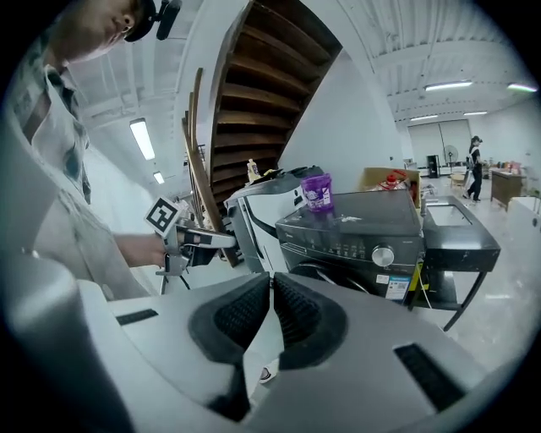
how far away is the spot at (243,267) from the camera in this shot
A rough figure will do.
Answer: 75 inches
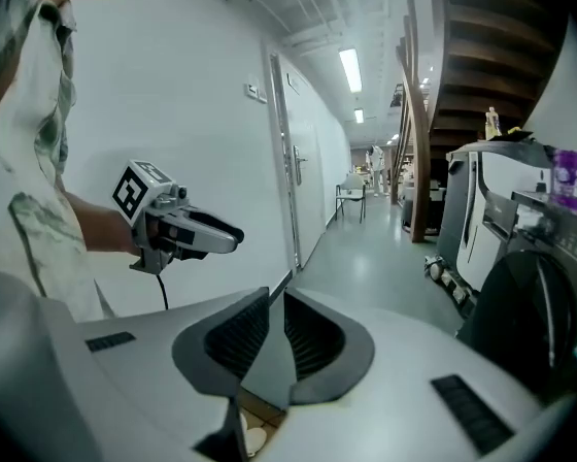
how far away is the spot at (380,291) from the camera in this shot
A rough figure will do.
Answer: 48 inches
